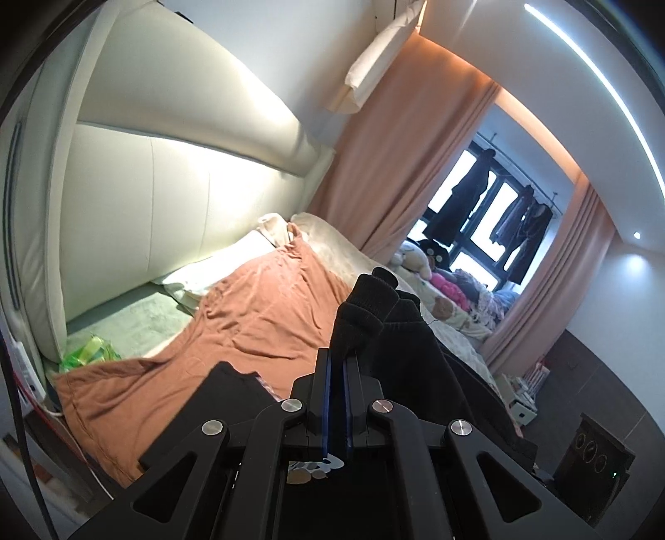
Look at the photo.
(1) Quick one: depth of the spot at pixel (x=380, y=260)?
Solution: 170.9 cm.
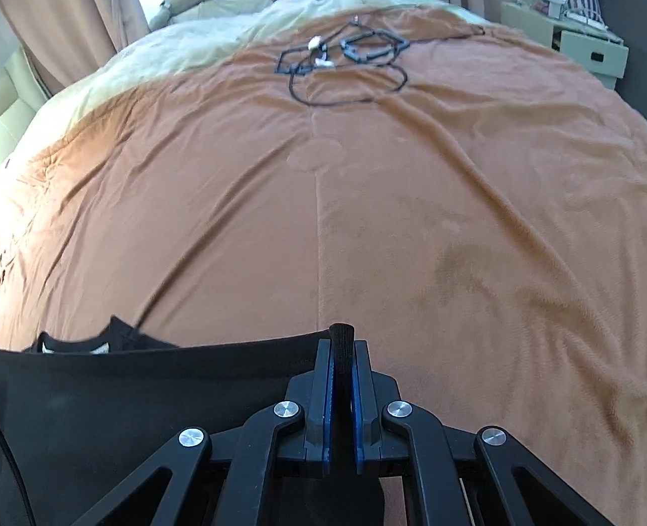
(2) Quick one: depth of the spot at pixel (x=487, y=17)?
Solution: 89.0 cm.
